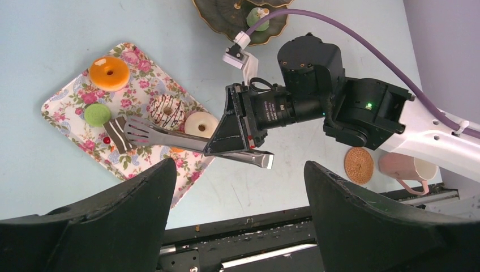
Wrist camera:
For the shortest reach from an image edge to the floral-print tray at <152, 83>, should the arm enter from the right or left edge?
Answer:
left
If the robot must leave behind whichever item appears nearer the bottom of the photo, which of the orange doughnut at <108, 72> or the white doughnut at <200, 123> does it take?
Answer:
the orange doughnut
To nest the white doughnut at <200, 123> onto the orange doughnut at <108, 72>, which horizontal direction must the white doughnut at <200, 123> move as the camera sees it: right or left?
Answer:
left
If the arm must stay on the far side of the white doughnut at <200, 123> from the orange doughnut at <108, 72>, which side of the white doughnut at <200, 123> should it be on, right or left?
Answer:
right
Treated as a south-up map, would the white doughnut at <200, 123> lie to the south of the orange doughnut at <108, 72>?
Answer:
no
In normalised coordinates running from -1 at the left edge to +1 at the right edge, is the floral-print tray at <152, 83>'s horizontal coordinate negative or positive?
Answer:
negative
